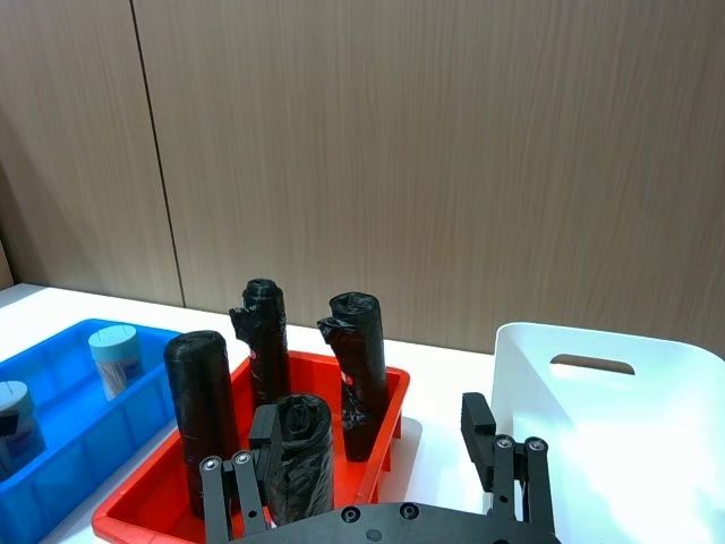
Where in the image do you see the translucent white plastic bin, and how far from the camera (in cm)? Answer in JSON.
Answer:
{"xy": [634, 455], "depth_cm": 43.9}

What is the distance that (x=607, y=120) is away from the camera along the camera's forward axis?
0.485 metres

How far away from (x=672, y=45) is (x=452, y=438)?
46.0 cm

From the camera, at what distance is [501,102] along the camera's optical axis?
0.510 metres

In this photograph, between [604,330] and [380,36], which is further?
[604,330]

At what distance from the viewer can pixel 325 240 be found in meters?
0.643

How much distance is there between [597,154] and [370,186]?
0.889 ft

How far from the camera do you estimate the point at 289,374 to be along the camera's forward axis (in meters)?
0.478

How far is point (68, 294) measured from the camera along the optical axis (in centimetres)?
82.4

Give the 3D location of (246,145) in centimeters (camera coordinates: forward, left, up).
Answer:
(62.7, 16.0, 17.9)

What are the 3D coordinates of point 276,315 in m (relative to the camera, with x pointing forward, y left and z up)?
(0.438, 0.082, -0.042)

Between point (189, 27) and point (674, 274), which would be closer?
point (674, 274)

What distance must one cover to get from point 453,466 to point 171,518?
0.259m

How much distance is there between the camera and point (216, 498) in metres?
0.123

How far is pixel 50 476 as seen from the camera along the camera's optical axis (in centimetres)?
35.7

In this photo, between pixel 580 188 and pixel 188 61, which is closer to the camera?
pixel 580 188

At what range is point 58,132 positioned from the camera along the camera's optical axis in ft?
2.320

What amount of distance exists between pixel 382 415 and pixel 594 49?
1.435ft
